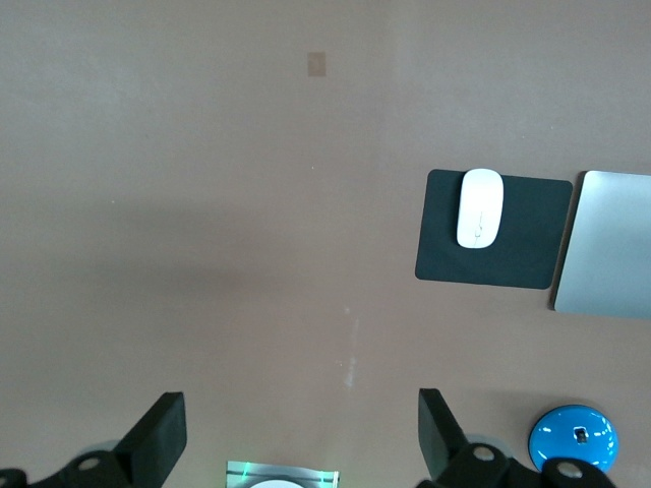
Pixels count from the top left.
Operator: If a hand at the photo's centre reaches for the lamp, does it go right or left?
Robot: Right.
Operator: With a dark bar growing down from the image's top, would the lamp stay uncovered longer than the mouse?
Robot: Yes.
